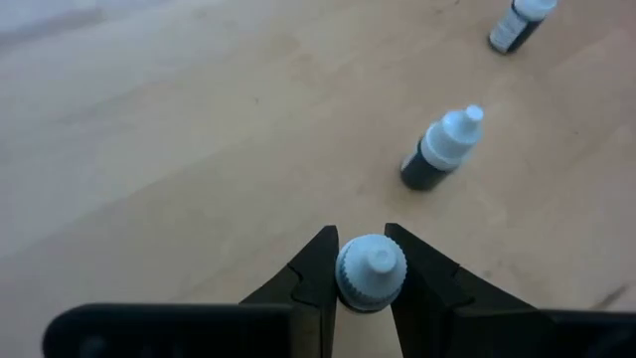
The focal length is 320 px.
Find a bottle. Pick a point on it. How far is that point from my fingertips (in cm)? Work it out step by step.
Where the fingertips would meet: at (350, 238), depth ≈ 11.0 cm
Bottle: at (451, 135), depth ≈ 11.0 cm
Ahead = object depth - fingertip depth = 11.0 - 11.0 = 0.0 cm
Right of the fingertips ≈ 3.5 cm
Down from the fingertips ≈ -3.5 cm
Total distance = sqrt(ahead^2 + right^2 + down^2) = sqrt(0.0^2 + 3.5^2 + (-3.5)^2) = 4.9 cm
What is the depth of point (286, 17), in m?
0.181
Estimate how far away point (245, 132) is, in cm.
15.0
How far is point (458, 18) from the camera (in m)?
0.200
